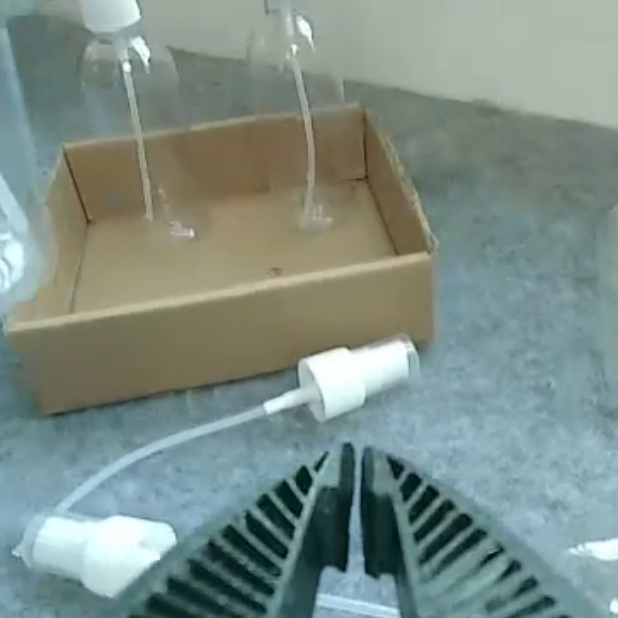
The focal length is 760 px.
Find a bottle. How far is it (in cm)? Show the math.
Position in the image: (128, 75)
Edges: (80, 82), (174, 66)
Size in the image = √((174 − 80)² + (82 − 66)²) = 95 px
Physical size ≈ 4.0 cm
Depth = focal length × physical size / size in the image = 760 × 4.0 / 95 = 32.0 cm
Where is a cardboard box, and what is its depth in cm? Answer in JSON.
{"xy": [137, 315], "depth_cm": 26.7}
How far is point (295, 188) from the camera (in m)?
0.37
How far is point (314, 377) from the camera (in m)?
0.27
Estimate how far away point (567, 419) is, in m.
0.27
